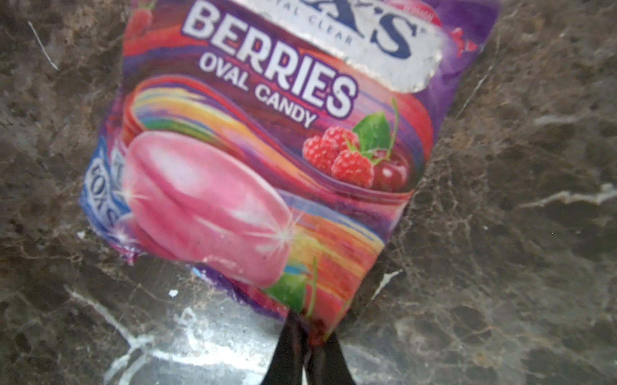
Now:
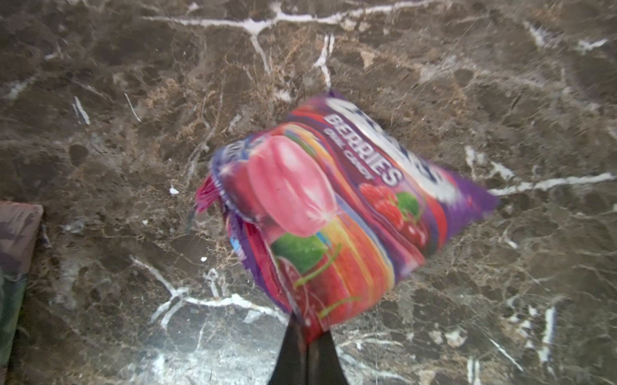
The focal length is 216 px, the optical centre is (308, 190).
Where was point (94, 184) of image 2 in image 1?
[1, 176]
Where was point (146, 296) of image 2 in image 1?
[93, 346]
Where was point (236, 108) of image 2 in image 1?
hidden
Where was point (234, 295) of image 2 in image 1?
[224, 349]
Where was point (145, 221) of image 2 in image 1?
[81, 234]
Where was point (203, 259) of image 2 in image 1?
[173, 293]
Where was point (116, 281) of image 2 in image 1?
[49, 323]
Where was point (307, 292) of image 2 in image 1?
moved
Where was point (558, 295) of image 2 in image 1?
out of view
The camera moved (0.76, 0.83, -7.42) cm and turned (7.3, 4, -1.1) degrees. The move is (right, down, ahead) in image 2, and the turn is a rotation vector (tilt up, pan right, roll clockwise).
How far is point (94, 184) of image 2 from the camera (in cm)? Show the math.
Match in image 1: (1, 176)
Lens distortion: small
Corrected for the turn = (1, 176) rotated by (-7.3, -4, 1.1) degrees = (-49, 197)
Parallax in x = -49 - 94 = -143 px
Pixels from centre = -49 - 308 = -357 px
Depth = (focal length · move right - pixels from centre · move ahead) / parallax = (216 · 0.76 - (-357) · (-7.42)) / (-143) = (164.16 - 2648.94) / (-143) = -2484.78 / (-143) = 17.4 cm
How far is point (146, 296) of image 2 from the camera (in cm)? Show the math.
Match in image 1: (93, 346)
Lens distortion: small, but non-square pixels can throw off triangulation
Depth ≈ 16.5 cm
